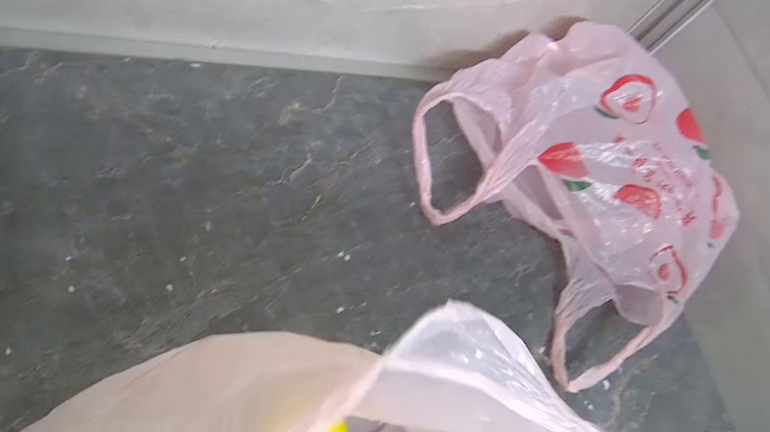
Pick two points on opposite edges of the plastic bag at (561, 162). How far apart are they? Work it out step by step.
Real size ≈ 35.3 cm
Endpoints: (482, 62), (679, 311)
Apparent size = √((679 - 482)² + (311 - 62)²) = 318 px
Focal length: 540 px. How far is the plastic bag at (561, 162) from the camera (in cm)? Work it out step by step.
Distance from the camera = focal length · real size / apparent size = 540 · 35.3 / 318 = 59.9 cm
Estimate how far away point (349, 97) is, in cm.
61.4
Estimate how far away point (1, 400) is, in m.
0.37
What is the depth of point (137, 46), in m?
0.53
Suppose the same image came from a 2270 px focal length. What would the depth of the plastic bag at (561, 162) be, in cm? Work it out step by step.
Distance from the camera = focal length · real size / apparent size = 2270 · 35.3 / 318 = 252.0 cm
